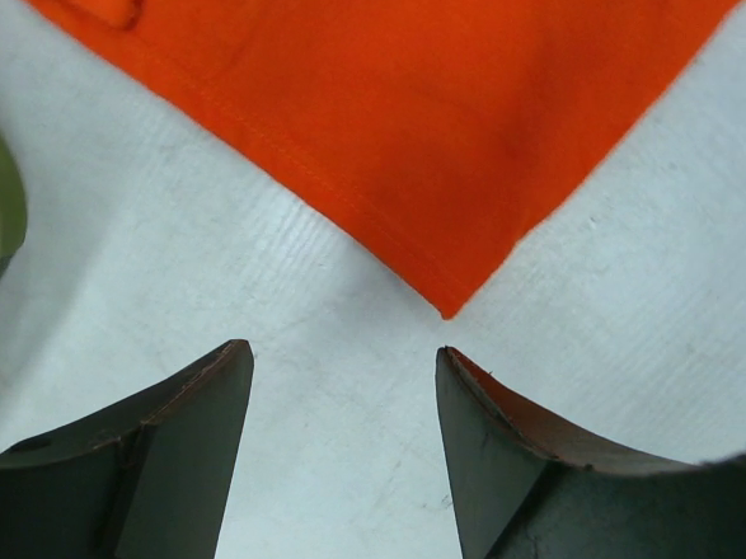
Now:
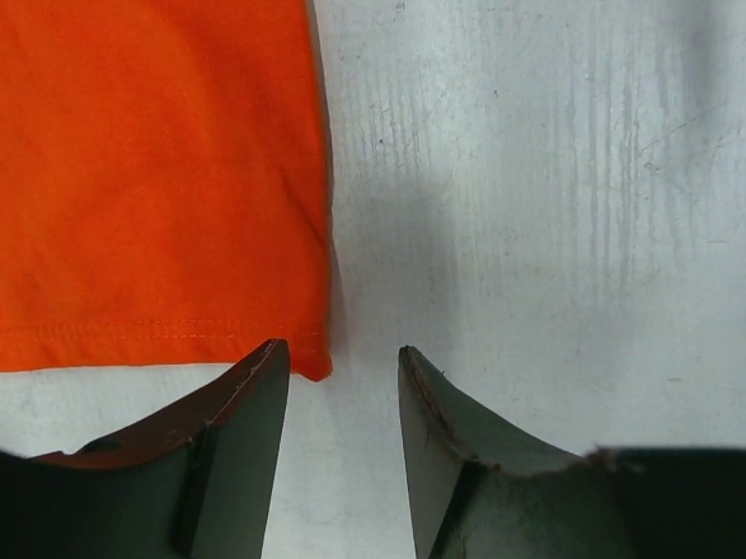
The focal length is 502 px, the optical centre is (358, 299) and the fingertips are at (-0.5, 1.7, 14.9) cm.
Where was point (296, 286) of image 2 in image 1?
[475, 253]
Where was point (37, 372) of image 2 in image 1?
[210, 137]
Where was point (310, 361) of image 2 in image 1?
[447, 302]
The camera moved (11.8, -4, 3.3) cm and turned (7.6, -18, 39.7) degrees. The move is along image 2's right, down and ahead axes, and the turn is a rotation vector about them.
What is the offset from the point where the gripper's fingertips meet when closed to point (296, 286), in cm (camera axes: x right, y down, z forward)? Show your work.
Match in image 1: (475, 253)
Lens distortion: small
Without the rotation = (475, 253) rotated by (-7.6, 18, -39.7) degrees = (601, 186)
Disparity in x = 601 - 296 = 305 px
Pixels from centre = 601 - 358 = 243 px
Depth = (focal length × move right - pixels from centre × move ahead) / disparity = (502 × 11.8 - 243 × 3.3) / 305 = (5923.6 - 801.9) / 305 = 5121.7 / 305 = 16.8 cm
Right of the camera = (x - centre x) × depth / focal length = (296 - 358) × 16.8 / 502 = -2.1 cm
Down from the camera = (y - centre y) × depth / focal length = (286 - 299) × 16.8 / 502 = -0.4 cm
Offset = (right, down, depth) - fingertips = (-2.1, -0.4, 16.8) - (-0.5, 1.7, 14.9) = (-1.6, -2.1, 1.9) cm
If I closed now, would that point be between the fingertips? no
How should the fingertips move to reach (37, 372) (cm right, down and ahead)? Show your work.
Match in image 1: (210, 137)
Lens distortion: small
Without the rotation = (210, 137) rotated by (-7.6, 18, -39.7) degrees = (320, 281)
Disparity in x = 320 - 37 = 283 px
Pixels from centre = 320 - 358 = -38 px
Depth = (focal length × move right - pixels from centre × move ahead) / disparity = (502 × 11.8 - (-38) × 3.3) / 283 = (5923.6 - (-125.4)) / 283 = 6049 / 283 = 21.4 cm
Right of the camera ≈ -13.9 cm
Down from the camera ≈ 3.2 cm
Offset = (right, down, depth) - fingertips = (-13.9, 3.2, 21.4) - (-0.5, 1.7, 14.9) = (-13.4, 1.5, 6.5) cm
If I closed now, would that point be between the fingertips? no
